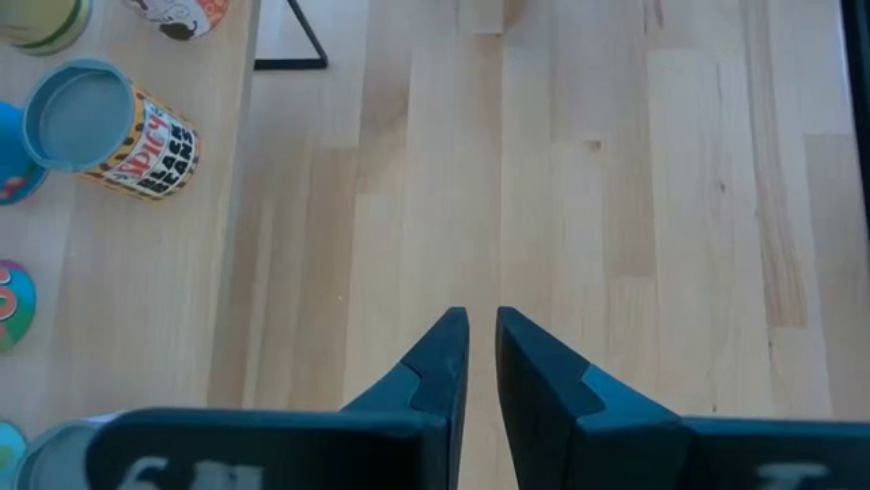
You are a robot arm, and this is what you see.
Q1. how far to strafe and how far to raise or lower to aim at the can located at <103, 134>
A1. 7.6 inches left and 1.3 inches up

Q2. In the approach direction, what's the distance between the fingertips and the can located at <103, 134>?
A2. 5.8 inches

